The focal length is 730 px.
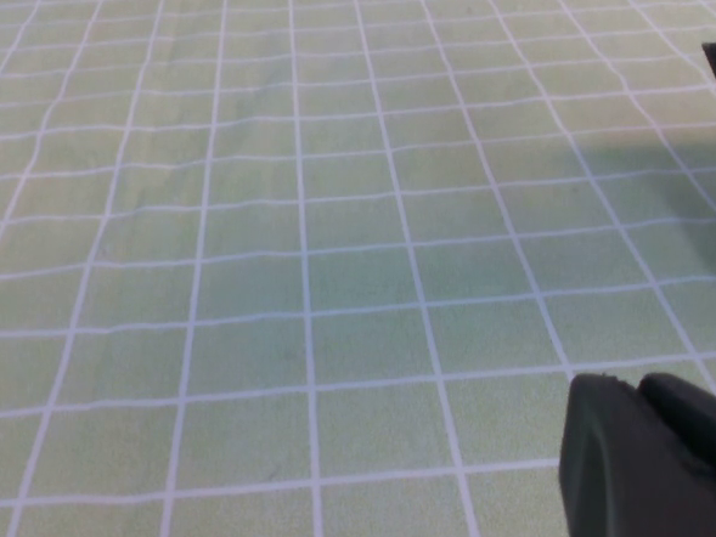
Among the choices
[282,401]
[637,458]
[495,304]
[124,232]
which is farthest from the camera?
[124,232]

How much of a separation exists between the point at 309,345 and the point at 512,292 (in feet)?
0.298

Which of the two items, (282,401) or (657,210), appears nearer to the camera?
(282,401)

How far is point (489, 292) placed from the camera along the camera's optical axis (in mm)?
317

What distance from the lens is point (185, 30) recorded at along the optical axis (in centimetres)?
51.7

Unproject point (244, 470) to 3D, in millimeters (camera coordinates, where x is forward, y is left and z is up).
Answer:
(252, 39, -70)

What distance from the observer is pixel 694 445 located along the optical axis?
0.298ft

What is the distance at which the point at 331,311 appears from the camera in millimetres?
310

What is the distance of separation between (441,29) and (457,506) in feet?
1.184

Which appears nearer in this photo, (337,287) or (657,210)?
(337,287)

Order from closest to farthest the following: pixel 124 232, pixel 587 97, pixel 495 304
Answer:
pixel 495 304 → pixel 124 232 → pixel 587 97

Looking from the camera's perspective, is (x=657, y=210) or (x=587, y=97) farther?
(x=587, y=97)

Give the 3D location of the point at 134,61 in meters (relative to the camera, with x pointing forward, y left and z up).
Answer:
(0.484, 0.147, 0.136)

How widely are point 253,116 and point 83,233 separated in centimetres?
12.8

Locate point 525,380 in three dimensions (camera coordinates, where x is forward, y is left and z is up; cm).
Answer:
(28.0, -6.4, -4.3)

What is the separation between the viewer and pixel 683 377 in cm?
27.9

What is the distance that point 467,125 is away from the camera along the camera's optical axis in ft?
1.365

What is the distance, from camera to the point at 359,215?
1.175ft

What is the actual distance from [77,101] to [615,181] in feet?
1.028

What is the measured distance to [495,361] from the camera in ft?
0.943

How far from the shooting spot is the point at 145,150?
40.6 cm

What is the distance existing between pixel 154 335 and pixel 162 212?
85mm

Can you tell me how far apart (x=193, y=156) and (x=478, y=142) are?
15.5cm
